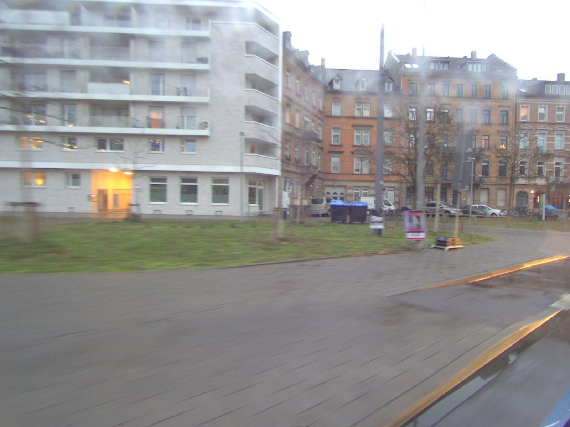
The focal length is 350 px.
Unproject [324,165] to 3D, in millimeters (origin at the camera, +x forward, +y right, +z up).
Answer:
(46610, 5294, 6157)

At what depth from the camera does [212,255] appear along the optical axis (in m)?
8.78

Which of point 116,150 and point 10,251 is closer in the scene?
point 10,251

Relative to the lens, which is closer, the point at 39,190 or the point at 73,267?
the point at 73,267

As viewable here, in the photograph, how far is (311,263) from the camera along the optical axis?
7747 mm

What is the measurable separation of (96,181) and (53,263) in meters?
28.8

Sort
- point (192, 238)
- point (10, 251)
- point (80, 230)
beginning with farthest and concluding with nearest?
point (80, 230) → point (192, 238) → point (10, 251)

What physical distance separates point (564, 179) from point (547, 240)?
43.2 metres

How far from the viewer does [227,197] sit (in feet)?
106

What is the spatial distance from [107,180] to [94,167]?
3.46 m

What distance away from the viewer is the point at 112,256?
8313 mm

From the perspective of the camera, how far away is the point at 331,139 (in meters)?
46.5

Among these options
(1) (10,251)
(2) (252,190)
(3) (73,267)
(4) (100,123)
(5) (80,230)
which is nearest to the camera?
(3) (73,267)

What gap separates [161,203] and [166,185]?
1.61 metres

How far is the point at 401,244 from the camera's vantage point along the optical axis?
11.4m

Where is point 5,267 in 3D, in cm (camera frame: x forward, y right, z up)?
(669, -509, -95)

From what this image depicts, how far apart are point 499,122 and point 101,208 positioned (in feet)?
163

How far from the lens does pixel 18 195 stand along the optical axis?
32208mm

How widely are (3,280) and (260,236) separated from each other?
28.3 ft

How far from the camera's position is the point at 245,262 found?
25.1 feet

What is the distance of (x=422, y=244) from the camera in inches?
427

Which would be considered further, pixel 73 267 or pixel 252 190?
pixel 252 190

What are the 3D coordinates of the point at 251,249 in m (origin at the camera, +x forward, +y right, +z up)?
(9.55, -0.89, -0.93)
